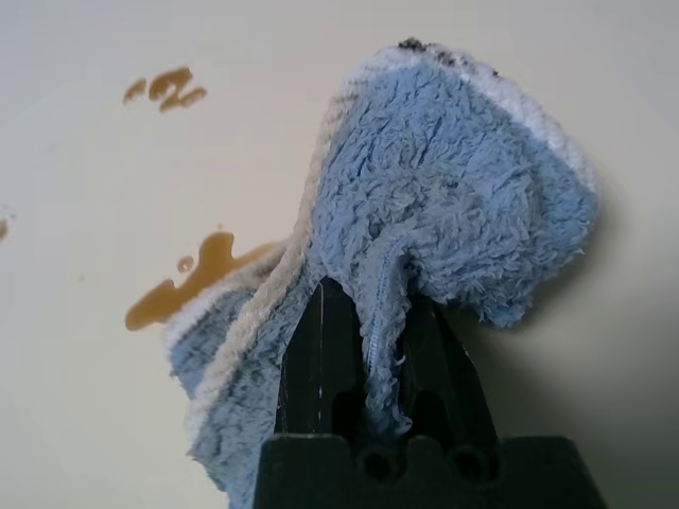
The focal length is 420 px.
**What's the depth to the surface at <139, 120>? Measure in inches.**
10.9

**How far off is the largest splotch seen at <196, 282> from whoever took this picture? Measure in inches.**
7.5

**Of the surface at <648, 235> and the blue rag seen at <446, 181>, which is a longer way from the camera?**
surface at <648, 235>

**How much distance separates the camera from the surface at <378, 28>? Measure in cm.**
21.9

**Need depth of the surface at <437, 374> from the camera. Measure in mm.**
82

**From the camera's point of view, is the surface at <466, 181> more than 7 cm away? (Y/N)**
Y

